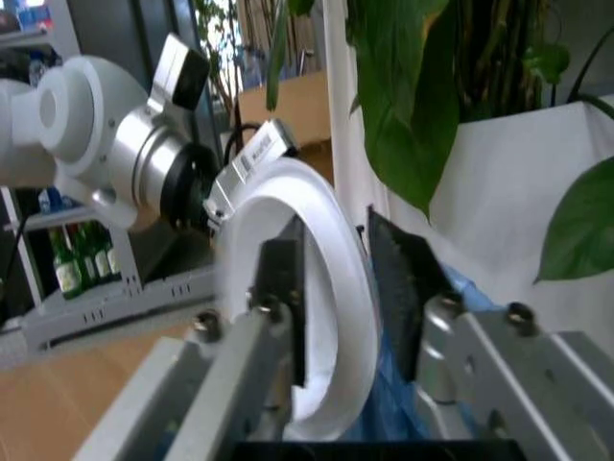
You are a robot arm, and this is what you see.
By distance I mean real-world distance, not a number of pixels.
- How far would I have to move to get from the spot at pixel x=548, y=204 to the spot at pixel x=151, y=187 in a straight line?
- Best guess: 43.4 cm.
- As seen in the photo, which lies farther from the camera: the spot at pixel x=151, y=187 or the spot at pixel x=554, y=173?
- Probably the spot at pixel x=554, y=173.
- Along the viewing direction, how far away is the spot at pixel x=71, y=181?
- 31.9 cm or so.
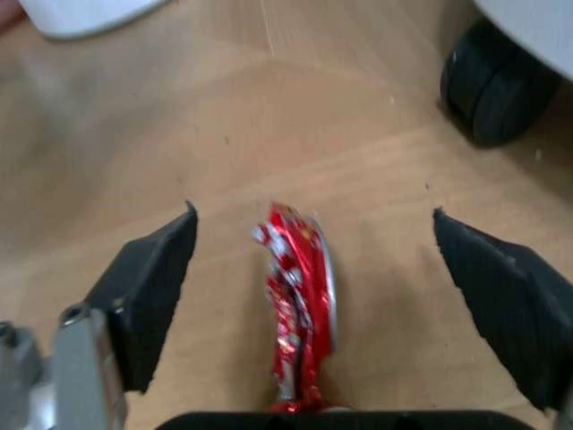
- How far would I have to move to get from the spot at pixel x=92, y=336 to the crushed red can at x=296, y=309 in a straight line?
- Best guess: 8.9 cm.
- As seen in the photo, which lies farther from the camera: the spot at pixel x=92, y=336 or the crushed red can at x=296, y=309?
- Probably the crushed red can at x=296, y=309.
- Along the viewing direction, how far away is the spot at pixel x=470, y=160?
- 19.0 cm or so.
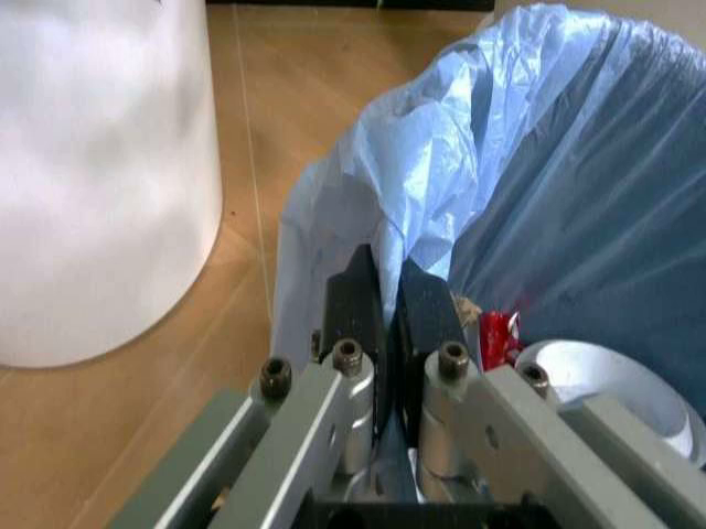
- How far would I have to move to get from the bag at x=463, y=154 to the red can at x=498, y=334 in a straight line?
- Best guess: 16.5 cm.
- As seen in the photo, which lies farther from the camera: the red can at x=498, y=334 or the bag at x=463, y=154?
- Probably the red can.
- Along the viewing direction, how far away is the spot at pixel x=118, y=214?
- 29.4 cm or so.
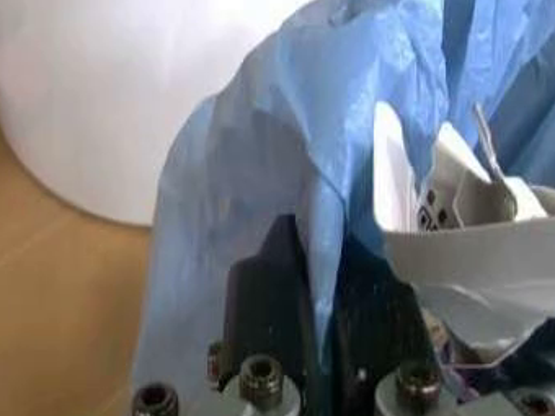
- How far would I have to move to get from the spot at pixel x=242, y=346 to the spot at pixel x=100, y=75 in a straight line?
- Best guess: 28.9 cm.
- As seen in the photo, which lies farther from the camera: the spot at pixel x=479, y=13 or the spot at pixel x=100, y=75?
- Probably the spot at pixel x=100, y=75.
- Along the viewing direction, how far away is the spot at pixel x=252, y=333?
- 9.7 cm or so.
